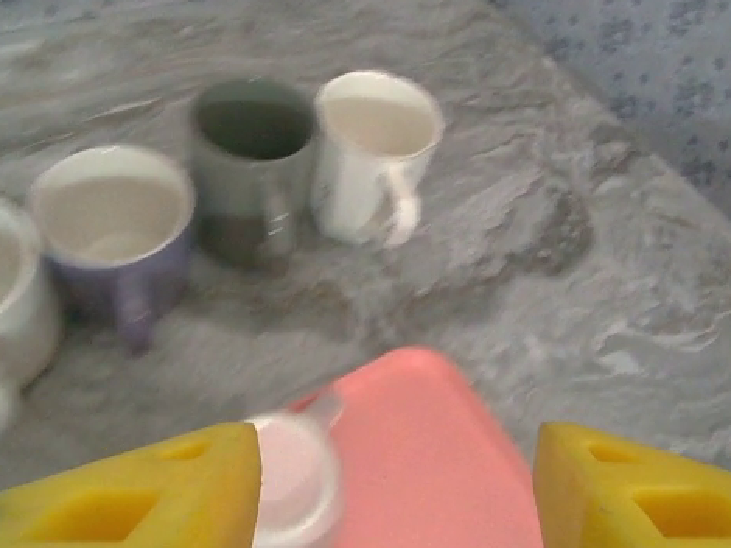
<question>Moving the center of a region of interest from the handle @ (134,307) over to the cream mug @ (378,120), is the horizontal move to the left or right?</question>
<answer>Right.</answer>
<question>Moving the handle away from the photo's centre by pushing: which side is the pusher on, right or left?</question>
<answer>Right.</answer>
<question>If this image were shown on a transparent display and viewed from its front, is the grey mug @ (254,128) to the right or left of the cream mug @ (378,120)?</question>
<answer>Left.</answer>
